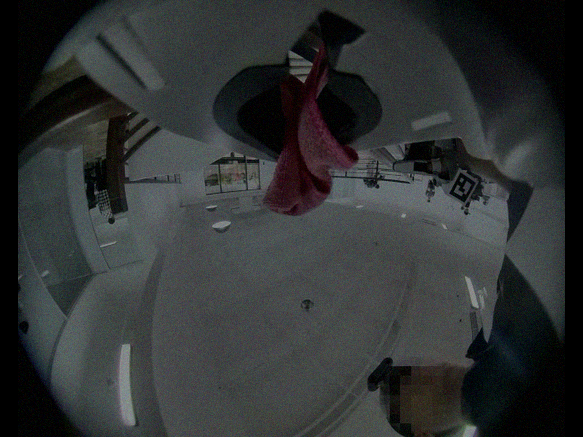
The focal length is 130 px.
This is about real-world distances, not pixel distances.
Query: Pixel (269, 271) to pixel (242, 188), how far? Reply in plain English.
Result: About 552 cm.
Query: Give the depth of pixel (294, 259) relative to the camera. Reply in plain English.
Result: About 382 cm.
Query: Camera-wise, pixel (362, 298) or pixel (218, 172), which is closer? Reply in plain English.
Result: Pixel (362, 298), I think.
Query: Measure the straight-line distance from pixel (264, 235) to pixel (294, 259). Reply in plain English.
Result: Around 180 cm, point to point.
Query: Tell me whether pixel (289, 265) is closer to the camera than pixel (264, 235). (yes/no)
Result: Yes.
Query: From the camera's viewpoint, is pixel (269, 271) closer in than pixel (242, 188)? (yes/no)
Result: Yes.
